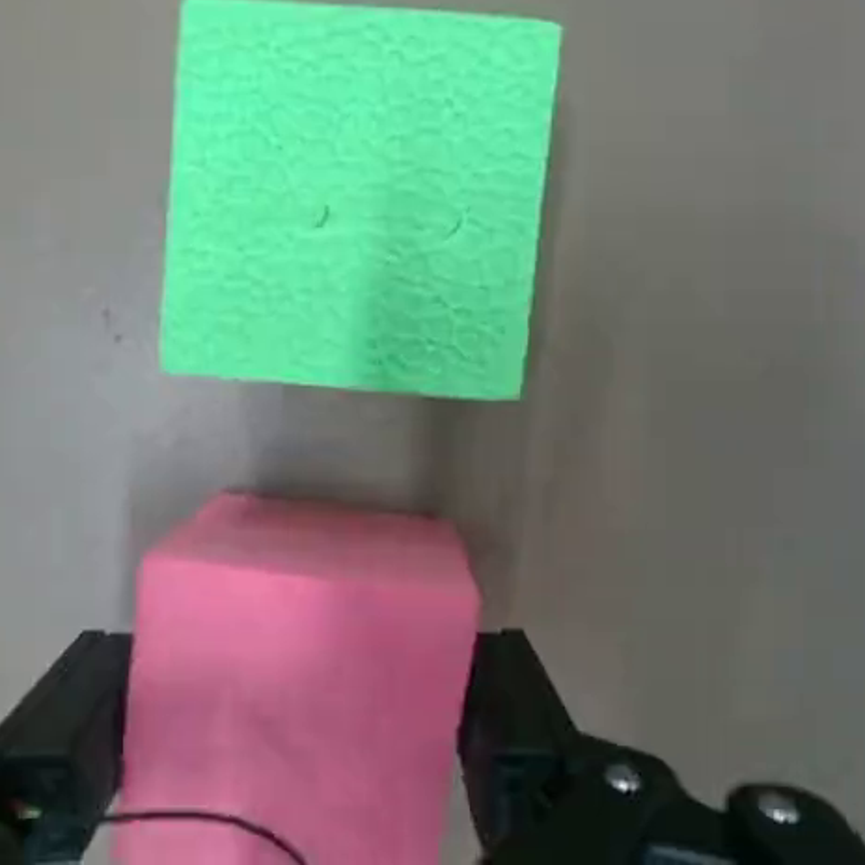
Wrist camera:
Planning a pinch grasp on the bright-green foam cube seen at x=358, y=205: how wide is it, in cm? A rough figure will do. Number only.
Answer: 6
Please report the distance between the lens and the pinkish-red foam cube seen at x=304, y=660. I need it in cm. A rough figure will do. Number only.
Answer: 12
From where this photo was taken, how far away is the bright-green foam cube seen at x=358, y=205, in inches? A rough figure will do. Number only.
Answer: 5
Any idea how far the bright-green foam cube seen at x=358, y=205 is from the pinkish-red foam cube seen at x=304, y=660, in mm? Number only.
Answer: 76
